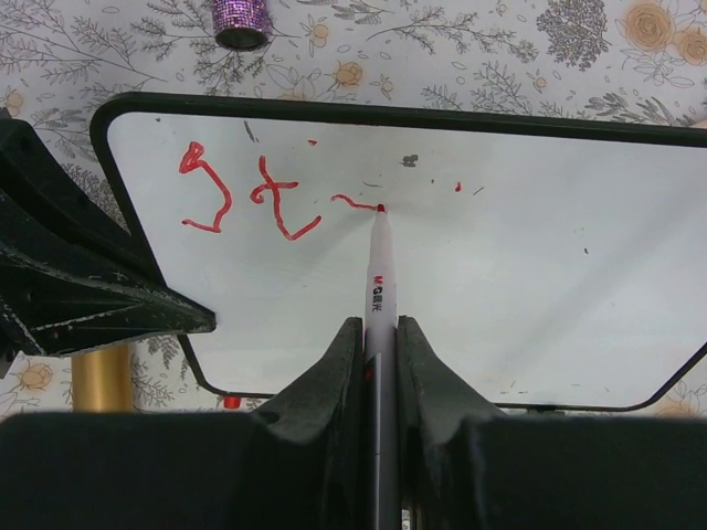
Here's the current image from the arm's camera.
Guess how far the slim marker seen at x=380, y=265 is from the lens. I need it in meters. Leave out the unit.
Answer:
0.157
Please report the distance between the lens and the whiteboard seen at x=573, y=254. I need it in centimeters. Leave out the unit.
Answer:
21.2
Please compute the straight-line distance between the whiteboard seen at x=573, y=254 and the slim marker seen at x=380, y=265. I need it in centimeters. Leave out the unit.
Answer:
10.8
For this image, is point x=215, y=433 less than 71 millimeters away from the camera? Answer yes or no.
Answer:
Yes
